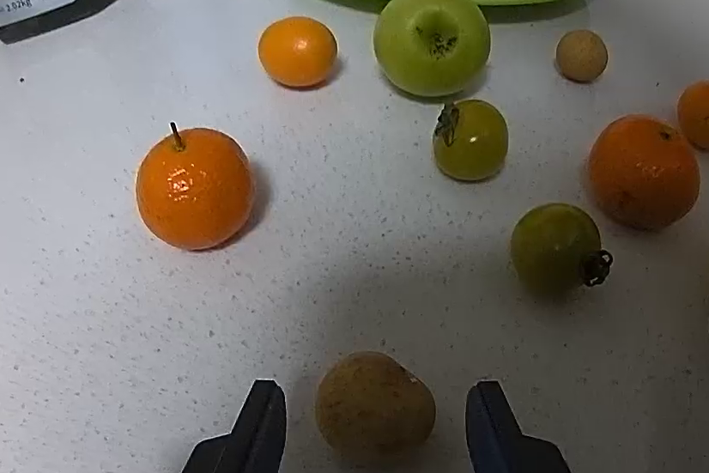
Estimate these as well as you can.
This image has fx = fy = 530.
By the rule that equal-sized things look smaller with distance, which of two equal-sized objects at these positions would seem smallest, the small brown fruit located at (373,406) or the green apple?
the green apple
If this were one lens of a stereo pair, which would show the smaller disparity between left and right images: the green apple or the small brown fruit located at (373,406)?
the green apple
